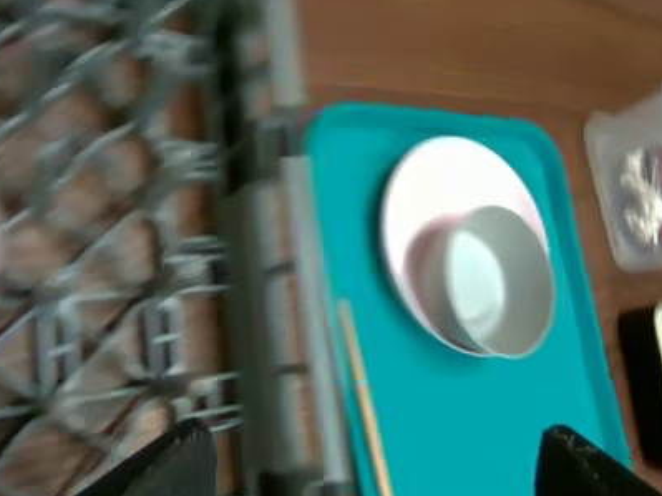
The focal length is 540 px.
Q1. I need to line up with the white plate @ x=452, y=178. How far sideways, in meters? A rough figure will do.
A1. That's 0.06 m to the right.

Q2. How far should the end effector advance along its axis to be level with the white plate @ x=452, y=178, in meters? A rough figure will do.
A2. Estimated 0.38 m.

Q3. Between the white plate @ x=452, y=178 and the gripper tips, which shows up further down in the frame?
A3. In the frame, the gripper tips appear further down.

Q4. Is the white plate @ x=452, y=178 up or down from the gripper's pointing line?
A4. It's down in the gripper's frame.

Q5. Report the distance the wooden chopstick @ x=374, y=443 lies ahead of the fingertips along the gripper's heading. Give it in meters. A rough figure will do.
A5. Looks like 0.21 m.

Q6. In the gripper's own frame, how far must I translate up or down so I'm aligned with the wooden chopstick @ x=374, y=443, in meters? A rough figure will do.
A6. You'd move 0.21 m down.

